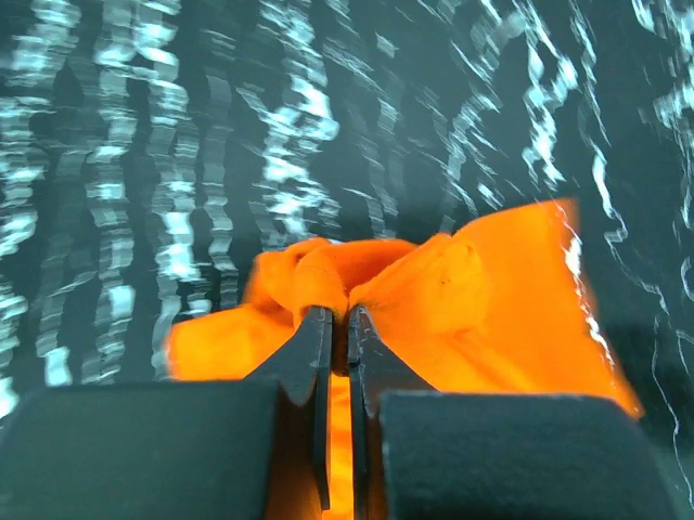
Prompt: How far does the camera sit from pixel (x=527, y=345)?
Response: About 11.5 inches

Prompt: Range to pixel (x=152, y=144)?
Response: About 14.9 inches

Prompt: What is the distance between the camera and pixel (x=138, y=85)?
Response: About 15.5 inches

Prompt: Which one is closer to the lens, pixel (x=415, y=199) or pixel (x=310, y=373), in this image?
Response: Pixel (x=310, y=373)

